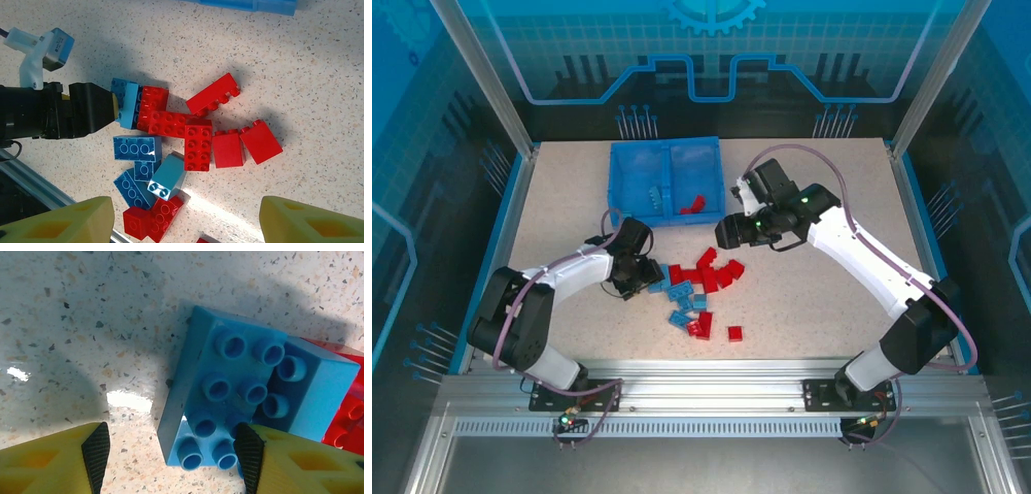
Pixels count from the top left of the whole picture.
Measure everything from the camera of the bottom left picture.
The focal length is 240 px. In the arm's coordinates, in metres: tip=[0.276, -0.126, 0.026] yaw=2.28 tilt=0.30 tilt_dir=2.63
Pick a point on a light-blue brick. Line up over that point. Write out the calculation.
Light-blue brick: pixel (219, 385)
Going straight down, the gripper lands at: (173, 434)
Gap right in the picture ≈ 0.015 m
Gap up in the picture ≈ 0.022 m
Picture right, in the arm's axes = (cos(yaw), sin(yaw)) = (cos(2.28), sin(2.28)) = (-0.651, 0.759)
Picture up, in the arm's axes = (-sin(yaw), cos(yaw)) = (-0.759, -0.651)
Move = gap right × picture right + gap up × picture up = 0.015 × (-0.651, 0.759) + 0.022 × (-0.759, -0.651) = (-0.026, -0.003) m
New position = tip + move = (0.276, -0.126) + (-0.026, -0.003) = (0.250, -0.129) m
Distance to move = √((-0.026)² + (-0.003)²) = 0.026 m
Lined up before the move (within 0.02 m)? 0.026 ≥ 0.02, so no
